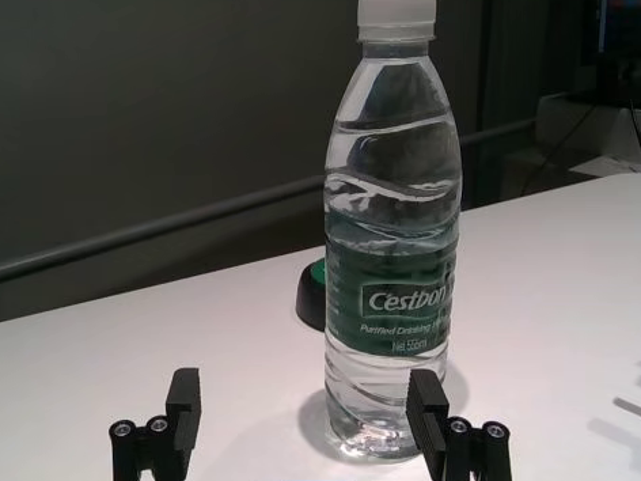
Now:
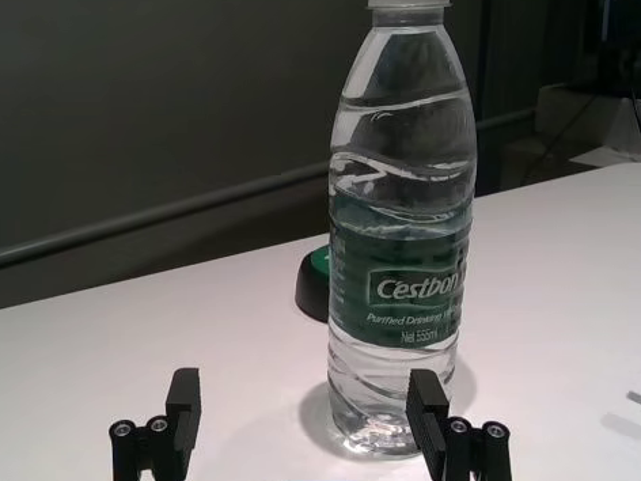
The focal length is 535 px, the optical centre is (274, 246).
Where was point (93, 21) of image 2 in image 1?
[100, 37]
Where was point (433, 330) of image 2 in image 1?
[423, 340]
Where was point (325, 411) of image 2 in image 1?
[322, 416]
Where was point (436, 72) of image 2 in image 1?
[424, 99]
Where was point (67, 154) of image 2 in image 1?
[75, 166]
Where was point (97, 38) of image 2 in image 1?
[104, 54]
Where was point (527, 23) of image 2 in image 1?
[527, 34]
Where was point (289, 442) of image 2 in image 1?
[289, 446]
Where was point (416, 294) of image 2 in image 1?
[405, 306]
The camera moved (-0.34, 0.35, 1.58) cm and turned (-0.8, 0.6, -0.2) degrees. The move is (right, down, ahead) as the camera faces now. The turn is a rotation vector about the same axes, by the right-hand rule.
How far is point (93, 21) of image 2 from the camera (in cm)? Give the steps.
Match in image 1: (100, 37)
Lens distortion: small
Corrected for the turn = (100, 37) rotated by (0.8, -0.6, 0.2) degrees = (94, 27)
Shift in y = 27 - 21 = 6 px, too small to triangulate
Estimated depth: about 79.3 cm
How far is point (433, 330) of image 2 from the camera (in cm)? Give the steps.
Match in image 1: (423, 340)
Lens distortion: small
Corrected for the turn = (423, 340) rotated by (0.8, -0.6, 0.2) degrees = (416, 333)
Shift in x = 416 - 433 = -17 px
Pixels from centre = 416 - 274 = 142 px
Depth = (focal length * move right - pixels from centre * move ahead) / shift = (535 * (-0.34) - 142 * 1.58) / (-17) = (-181.9 - 224.36) / (-17) = -406.26 / (-17) = 23.9 cm
